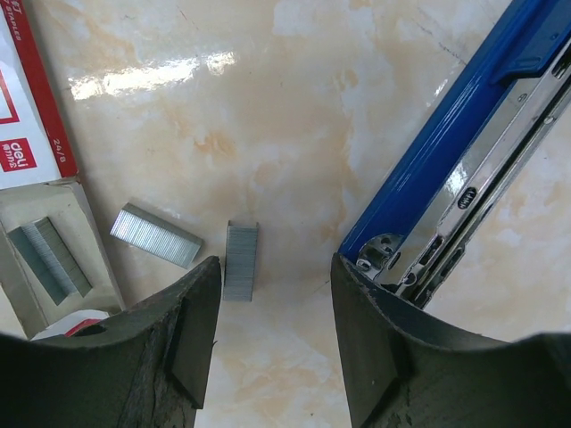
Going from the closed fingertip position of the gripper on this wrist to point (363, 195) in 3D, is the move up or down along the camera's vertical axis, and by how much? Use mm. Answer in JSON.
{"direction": "up", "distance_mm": 29}

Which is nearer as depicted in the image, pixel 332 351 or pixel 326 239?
pixel 326 239

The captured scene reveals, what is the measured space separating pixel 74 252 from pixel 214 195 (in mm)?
62

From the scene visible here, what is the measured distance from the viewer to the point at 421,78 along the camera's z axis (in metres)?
0.14

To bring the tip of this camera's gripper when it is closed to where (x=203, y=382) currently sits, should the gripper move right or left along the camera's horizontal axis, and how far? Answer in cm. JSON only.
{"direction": "left", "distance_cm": 2.3}

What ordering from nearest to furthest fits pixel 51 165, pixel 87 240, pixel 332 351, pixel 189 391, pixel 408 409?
pixel 408 409 → pixel 189 391 → pixel 51 165 → pixel 87 240 → pixel 332 351

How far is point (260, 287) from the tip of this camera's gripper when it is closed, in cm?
1.9

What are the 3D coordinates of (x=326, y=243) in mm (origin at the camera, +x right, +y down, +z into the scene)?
(18, 12, 158)

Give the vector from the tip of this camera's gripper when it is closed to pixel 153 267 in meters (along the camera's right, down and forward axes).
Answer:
(-0.054, 0.002, 0.003)

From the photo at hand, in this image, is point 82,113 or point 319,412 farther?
point 319,412

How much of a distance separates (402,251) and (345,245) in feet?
0.09

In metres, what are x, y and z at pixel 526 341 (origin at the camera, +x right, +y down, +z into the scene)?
(0.026, 0.014, 0.038)

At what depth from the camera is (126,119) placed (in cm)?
13.1

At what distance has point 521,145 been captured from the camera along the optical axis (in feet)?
0.41

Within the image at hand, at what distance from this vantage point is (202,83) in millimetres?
130

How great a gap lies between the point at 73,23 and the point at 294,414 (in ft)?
0.67

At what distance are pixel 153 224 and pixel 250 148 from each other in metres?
0.05

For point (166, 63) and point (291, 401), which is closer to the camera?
point (166, 63)

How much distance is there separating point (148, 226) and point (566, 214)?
0.635 feet

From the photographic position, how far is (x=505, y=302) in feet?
0.60

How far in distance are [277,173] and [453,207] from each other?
6.9cm

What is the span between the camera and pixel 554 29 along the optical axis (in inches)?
4.65

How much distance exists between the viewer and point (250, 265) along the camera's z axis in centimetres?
15.2

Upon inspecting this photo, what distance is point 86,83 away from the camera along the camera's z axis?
4.95 inches

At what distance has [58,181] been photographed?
12.6cm

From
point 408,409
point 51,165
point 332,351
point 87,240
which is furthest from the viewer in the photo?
point 332,351

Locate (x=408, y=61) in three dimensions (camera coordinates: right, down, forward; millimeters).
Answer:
(48, -61, 137)
